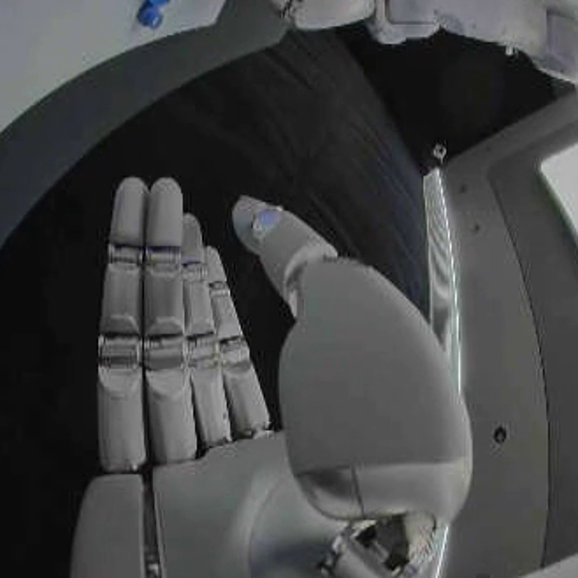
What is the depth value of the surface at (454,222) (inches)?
85.1in.
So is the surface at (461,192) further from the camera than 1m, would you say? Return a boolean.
True
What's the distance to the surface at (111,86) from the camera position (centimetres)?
18.7cm.
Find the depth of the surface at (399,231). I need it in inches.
68.8in.
